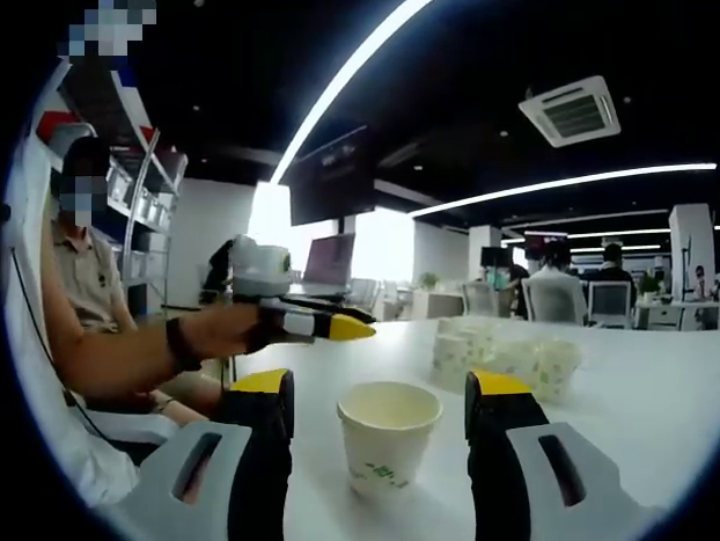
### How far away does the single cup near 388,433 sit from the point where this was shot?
about 0.12 m

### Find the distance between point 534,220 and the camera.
about 4.45 m

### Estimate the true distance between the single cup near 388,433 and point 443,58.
about 2.61 m

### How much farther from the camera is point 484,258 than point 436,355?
about 3.35 m

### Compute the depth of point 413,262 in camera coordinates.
about 5.37 m

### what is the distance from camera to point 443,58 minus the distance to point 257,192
about -3.12 m

